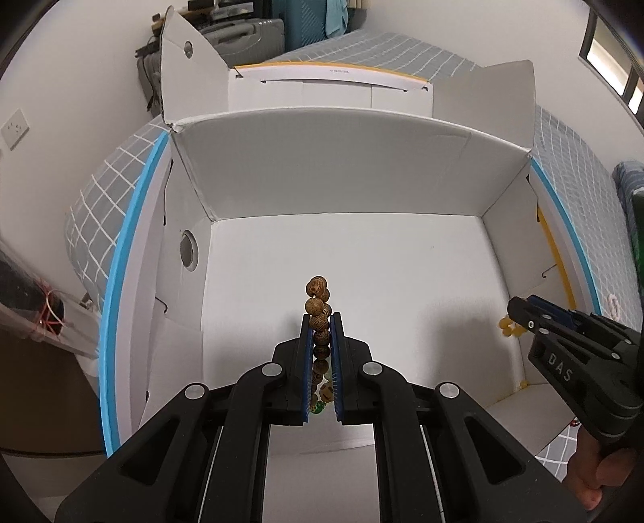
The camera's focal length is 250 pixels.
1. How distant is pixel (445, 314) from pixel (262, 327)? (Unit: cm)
16.7
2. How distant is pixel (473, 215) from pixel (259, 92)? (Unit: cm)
35.0
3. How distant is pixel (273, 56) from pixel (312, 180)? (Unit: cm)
74.3
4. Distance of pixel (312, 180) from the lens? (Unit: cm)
20.3
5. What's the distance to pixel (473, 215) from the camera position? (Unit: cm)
26.5
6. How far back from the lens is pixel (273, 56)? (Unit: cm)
59.0
